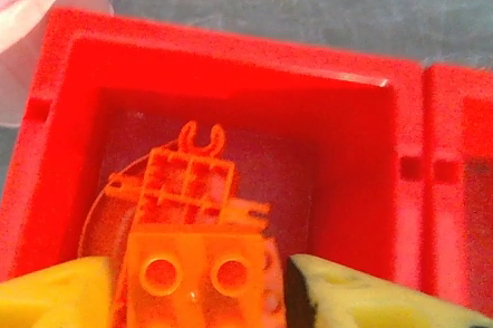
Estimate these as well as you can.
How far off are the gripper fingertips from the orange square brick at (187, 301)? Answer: The orange square brick at (187, 301) is located 0.005 meters from the end effector's fingertips.
